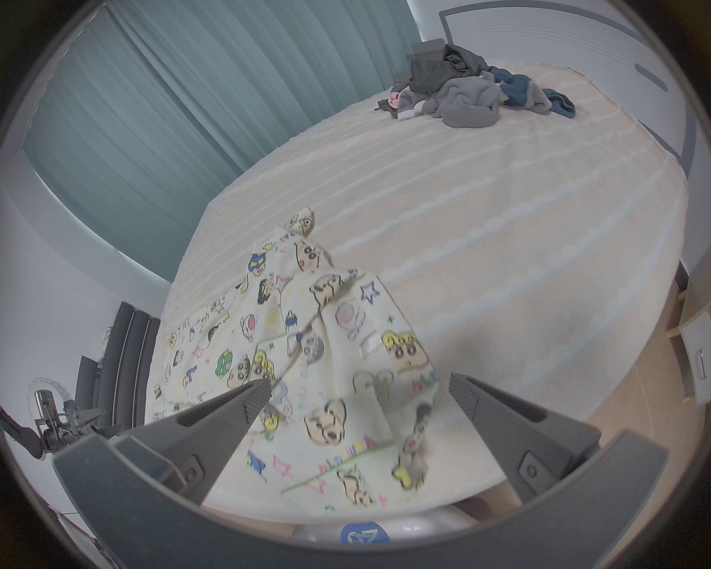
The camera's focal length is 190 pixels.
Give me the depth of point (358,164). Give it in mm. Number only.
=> 396
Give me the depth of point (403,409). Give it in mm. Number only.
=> 147
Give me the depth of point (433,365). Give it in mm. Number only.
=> 157
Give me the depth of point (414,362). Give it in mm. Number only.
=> 164
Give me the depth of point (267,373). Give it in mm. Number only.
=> 205
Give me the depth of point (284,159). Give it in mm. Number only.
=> 702
